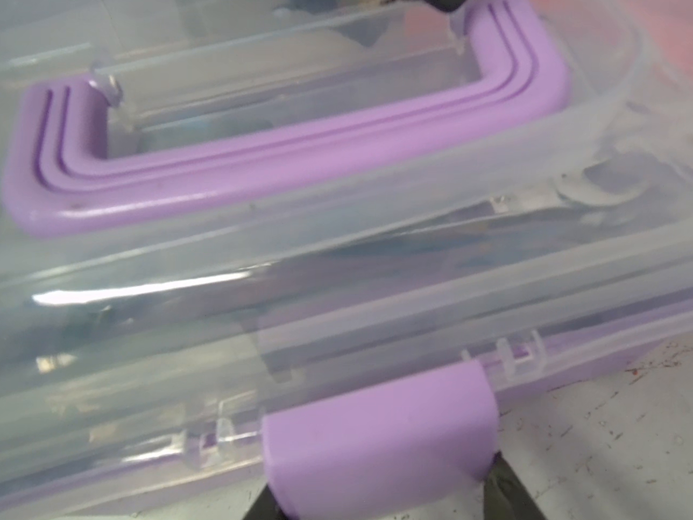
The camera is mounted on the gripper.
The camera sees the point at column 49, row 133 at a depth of 88 mm.
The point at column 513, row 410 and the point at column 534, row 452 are 17 mm apart.
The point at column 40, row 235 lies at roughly 81 mm from the camera.
